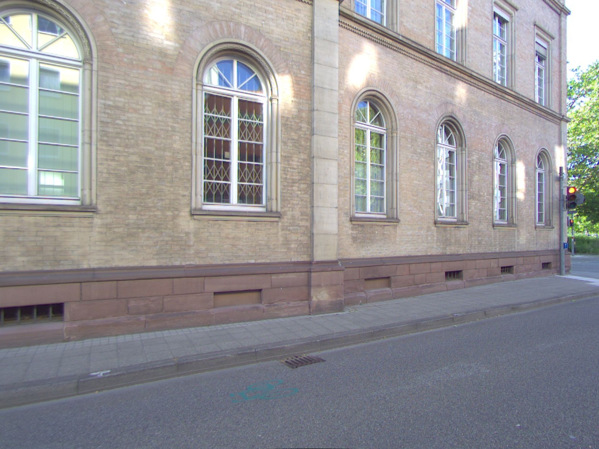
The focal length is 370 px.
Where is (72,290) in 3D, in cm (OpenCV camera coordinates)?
(-311, 87, 519)

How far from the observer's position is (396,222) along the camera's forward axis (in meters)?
8.74

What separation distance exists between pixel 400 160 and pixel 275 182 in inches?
144

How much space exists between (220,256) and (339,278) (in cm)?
229

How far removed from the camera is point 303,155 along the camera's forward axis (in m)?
6.92

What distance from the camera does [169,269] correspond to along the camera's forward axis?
5847 mm

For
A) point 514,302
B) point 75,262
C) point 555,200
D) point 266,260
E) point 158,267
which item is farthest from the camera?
point 555,200

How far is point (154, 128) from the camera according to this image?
582cm

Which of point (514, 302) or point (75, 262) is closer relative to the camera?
point (75, 262)

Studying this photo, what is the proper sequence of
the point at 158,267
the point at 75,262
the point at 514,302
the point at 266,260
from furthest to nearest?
1. the point at 514,302
2. the point at 266,260
3. the point at 158,267
4. the point at 75,262

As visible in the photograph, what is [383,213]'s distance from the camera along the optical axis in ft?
28.7

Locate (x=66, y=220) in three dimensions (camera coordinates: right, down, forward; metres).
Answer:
(-3.24, -0.05, 5.28)

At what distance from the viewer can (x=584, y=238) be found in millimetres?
32569

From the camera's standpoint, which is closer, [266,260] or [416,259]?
[266,260]

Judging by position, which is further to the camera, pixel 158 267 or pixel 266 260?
pixel 266 260

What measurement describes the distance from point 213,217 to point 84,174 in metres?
1.91

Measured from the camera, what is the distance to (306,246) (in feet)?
22.7

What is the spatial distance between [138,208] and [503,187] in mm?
11420

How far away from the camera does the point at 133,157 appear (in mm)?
5682

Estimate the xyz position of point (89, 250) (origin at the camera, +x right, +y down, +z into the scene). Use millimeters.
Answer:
(-2994, 361, 5387)

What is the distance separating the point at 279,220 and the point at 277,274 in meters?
0.93

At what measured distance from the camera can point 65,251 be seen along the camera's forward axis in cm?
529

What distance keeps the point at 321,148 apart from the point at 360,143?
1.76 m
